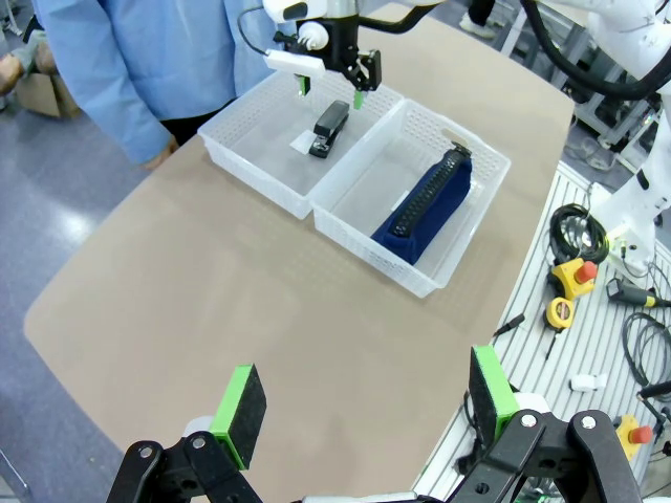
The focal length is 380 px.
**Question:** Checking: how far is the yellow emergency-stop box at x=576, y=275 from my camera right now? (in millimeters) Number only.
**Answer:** 677

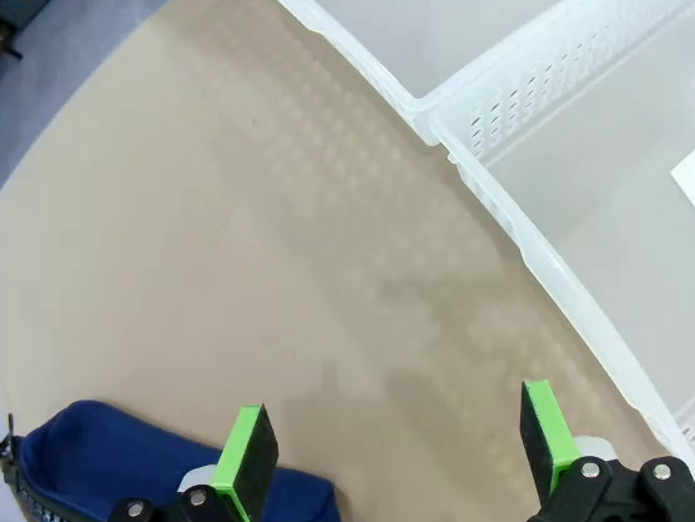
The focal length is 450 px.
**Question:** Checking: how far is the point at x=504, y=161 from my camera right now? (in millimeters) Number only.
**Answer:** 240

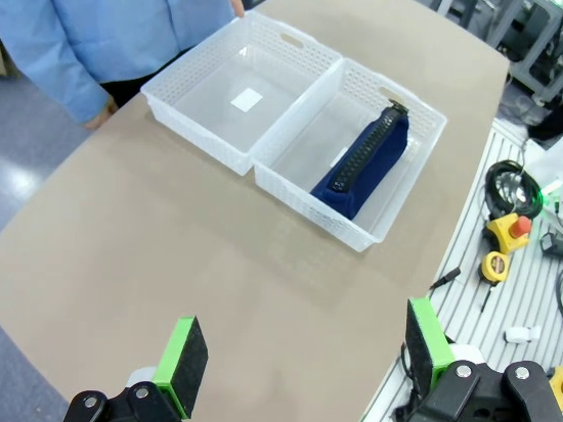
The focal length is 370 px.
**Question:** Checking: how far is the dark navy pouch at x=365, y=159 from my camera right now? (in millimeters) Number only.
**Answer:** 518

